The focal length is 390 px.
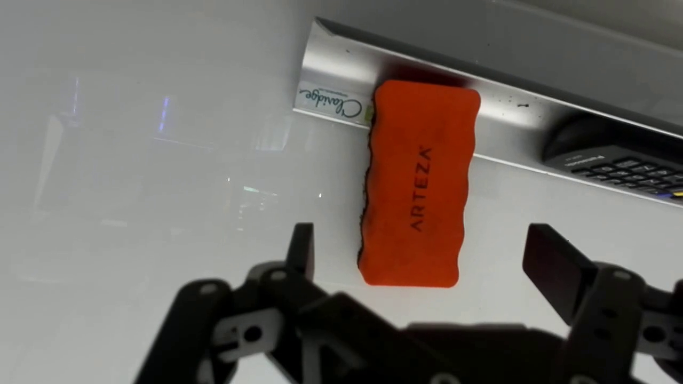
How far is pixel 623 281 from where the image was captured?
11.1 centimetres

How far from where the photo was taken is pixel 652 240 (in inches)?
12.01

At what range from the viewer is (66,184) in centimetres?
23.6

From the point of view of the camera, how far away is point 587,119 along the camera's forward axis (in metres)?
0.22

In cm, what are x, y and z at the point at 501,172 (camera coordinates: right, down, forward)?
(10.7, -1.4, 26.4)

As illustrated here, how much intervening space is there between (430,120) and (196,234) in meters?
0.16

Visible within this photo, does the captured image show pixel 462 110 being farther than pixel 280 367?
Yes

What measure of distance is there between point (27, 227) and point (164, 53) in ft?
0.46

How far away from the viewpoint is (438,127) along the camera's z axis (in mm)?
211

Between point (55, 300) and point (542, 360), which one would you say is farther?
point (55, 300)

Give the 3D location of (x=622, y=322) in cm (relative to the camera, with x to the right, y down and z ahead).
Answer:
(6.3, 2.9, 8.8)

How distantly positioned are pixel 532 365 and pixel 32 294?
300 millimetres

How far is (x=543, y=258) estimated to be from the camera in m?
0.14

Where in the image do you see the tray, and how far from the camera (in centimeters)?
[342,59], 21.2 centimeters

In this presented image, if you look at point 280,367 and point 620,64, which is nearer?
point 280,367

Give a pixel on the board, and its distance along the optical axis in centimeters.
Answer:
[134,213], 24.3 centimeters

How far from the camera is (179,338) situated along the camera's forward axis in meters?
0.09

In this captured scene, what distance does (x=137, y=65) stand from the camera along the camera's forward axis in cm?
21.7

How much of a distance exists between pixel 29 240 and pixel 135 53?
138 mm
